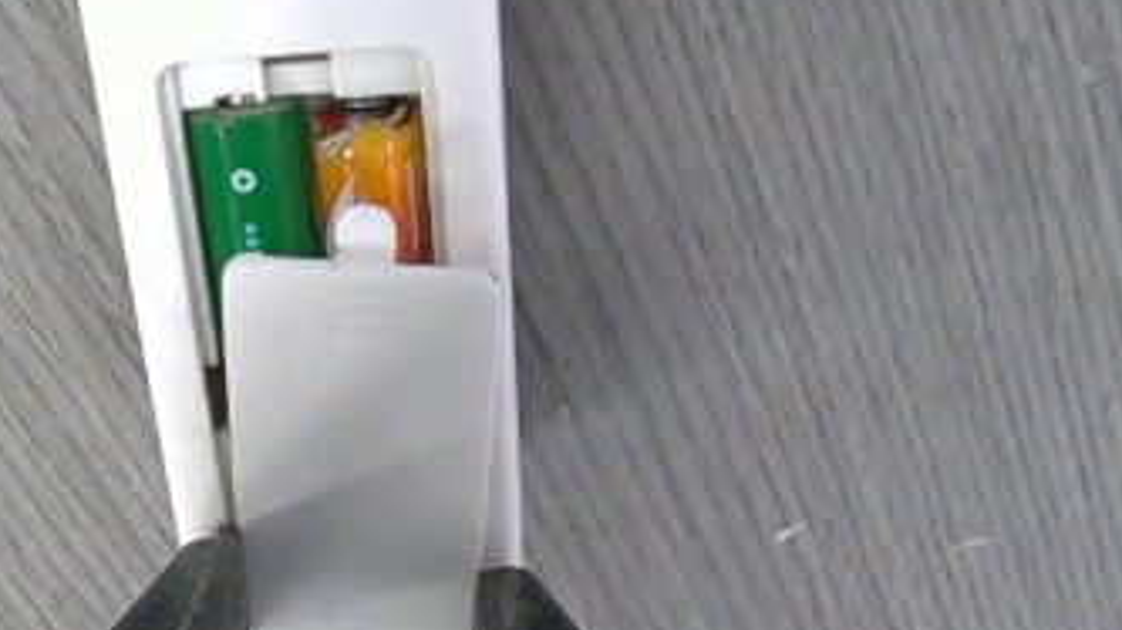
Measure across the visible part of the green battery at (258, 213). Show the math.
Real size ≈ 1.0 cm
Opposite edges: (198, 223), (312, 205)
Size in the image = √((312 - 198)² + (223 - 205)²) = 115 px
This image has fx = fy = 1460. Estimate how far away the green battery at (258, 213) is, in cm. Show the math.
Distance = focal length · real size / size in the image = 1460 · 1.0 / 115 = 12.7 cm
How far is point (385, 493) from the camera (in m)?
0.14
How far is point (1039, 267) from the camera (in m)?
0.16
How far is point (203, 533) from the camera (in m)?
0.14
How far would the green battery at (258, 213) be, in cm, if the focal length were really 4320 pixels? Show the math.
Distance = focal length · real size / size in the image = 4320 · 1.0 / 115 = 37.6 cm
